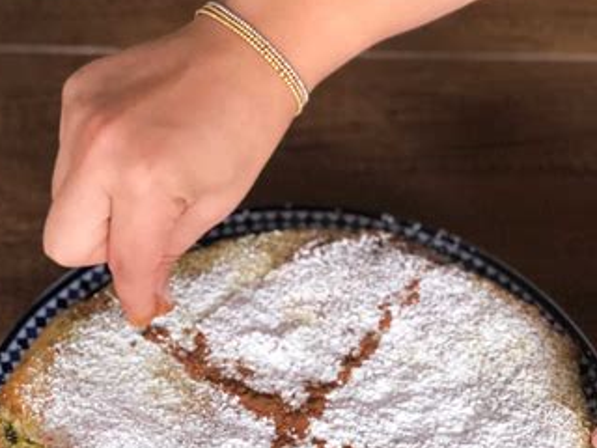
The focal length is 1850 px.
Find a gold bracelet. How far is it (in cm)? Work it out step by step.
Position in the image: (260, 47)
Endpoints: (206, 2), (308, 98)
Span in the image = √((308 − 206)² + (98 − 2)²) = 140 px
Real span ≈ 6.0 cm
Depth = focal length × real span / span in the image = 1850 × 6.0 / 140 = 79.3 cm
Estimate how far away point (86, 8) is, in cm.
107.3
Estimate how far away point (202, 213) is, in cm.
78.9
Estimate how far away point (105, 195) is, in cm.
77.3
